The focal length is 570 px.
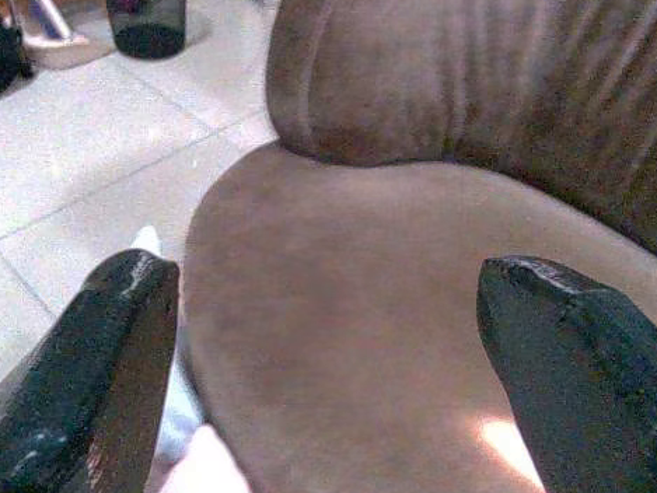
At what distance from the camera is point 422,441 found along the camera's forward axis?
44.4cm

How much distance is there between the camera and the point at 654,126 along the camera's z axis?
24.82 inches

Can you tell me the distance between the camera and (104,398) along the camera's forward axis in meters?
0.061

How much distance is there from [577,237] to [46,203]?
0.963m

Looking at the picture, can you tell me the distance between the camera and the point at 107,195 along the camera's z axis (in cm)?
115.2

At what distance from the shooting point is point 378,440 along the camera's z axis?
0.445 metres

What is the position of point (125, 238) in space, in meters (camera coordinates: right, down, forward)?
(-0.394, -0.014, 1.076)

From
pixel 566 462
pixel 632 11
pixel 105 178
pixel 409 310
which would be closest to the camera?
pixel 566 462

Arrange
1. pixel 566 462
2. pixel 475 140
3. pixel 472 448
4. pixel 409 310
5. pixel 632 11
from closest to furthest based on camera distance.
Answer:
pixel 566 462 < pixel 472 448 < pixel 409 310 < pixel 632 11 < pixel 475 140

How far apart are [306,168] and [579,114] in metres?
0.318

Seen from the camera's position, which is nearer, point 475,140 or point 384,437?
point 384,437

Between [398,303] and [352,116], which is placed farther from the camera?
[352,116]

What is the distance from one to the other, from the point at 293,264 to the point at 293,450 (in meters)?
0.176

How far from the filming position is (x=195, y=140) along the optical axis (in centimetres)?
131.9

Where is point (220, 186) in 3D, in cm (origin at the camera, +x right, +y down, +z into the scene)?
(-13.0, -7.1, 67.3)

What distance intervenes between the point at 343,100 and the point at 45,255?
2.239ft

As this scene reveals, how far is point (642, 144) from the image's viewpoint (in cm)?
64.2

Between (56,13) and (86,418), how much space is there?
162.8 centimetres

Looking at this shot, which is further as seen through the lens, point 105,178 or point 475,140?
point 105,178

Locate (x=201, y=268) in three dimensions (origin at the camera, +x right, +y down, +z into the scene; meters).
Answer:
(-0.131, 0.022, 0.574)

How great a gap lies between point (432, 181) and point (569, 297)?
63.4cm

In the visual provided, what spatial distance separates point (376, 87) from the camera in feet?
2.127

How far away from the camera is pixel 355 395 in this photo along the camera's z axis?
465 mm
